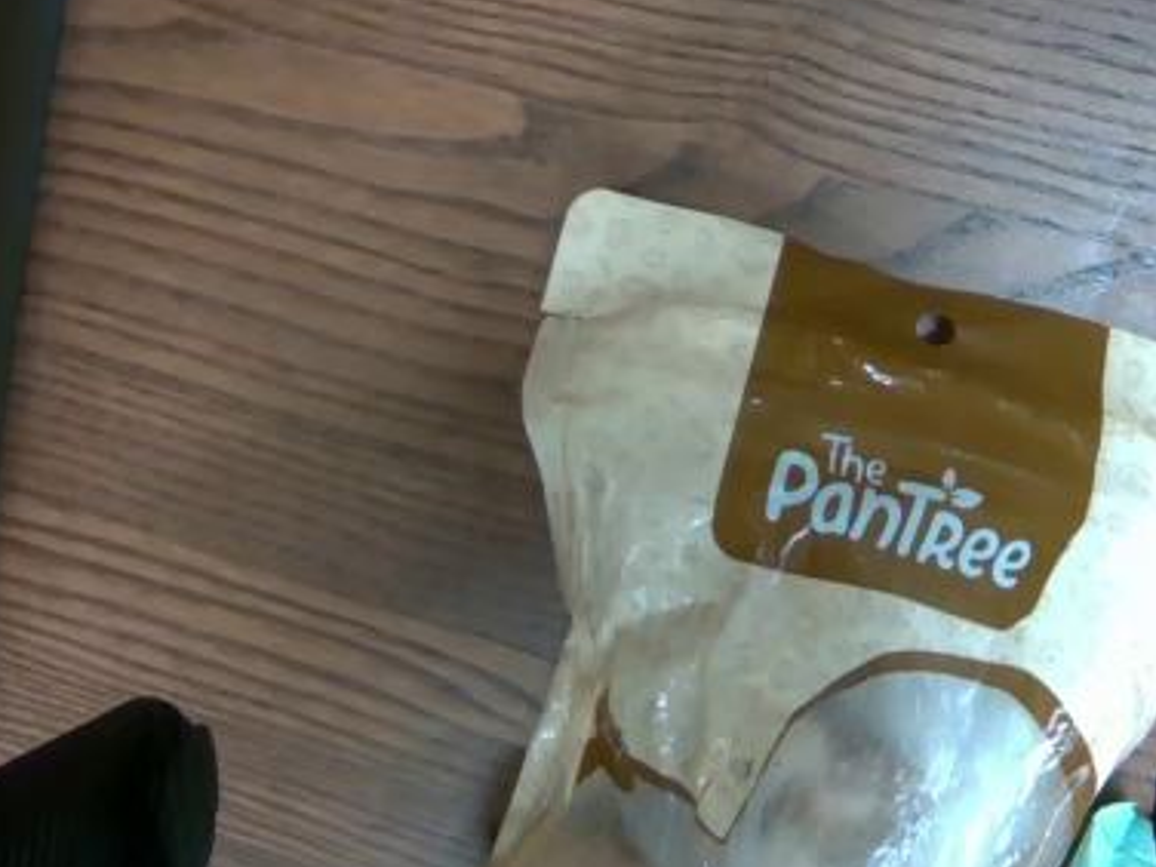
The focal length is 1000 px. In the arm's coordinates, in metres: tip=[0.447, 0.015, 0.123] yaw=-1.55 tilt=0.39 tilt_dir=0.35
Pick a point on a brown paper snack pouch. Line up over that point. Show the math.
Brown paper snack pouch: pixel (911, 493)
Where the gripper would land: (734, 550)
Error right in the picture ~ 0.032 m
Error up in the picture ~ 0.010 m
Picture right, in the arm's axes = (cos(yaw), sin(yaw)) = (cos(-1.55), sin(-1.55)) = (0.021, -1.000)
Picture up, in the arm's axes = (-sin(yaw), cos(yaw)) = (1.000, 0.021)
Move = error right * picture right + error up * picture up = 0.032 * (0.021, -1.000) + 0.010 * (1.000, 0.021) = (0.011, -0.032) m
Goal = tip + move = (0.447, 0.015) + (0.011, -0.032) = (0.458, -0.017) m
Distance to move = sqrt(0.011**2 + (-0.032)**2) = 0.034 m
Lined up before moving (within 0.02 m)? 0.034 >= 0.02, so no
